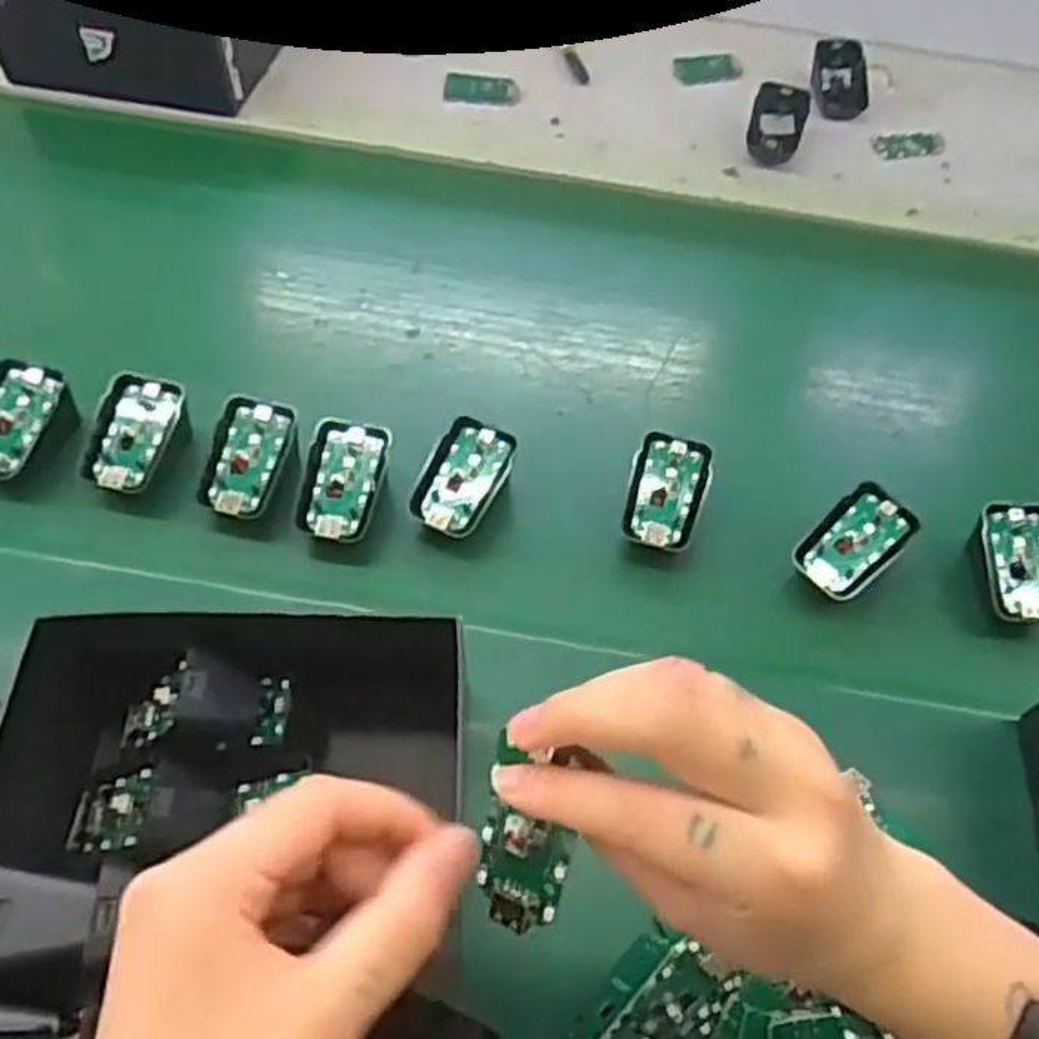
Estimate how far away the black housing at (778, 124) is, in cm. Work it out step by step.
Endpoints: (787, 85), (764, 167)
Real span ≈ 7.1 cm
Span in the image = √((787 - 764)² + (167 - 85)²) = 85 px
Focal length ≈ 900 px
Depth = focal length × real span / span in the image = 900 × 7.1 / 85 = 75.2 cm
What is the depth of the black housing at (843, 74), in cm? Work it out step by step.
Endpoints: (839, 38), (839, 121)
Real span ≈ 7.4 cm
Span in the image = 121 - 38 = 83 px
Depth = focal length × real span / span in the image = 900 × 7.4 / 83 = 80.2 cm
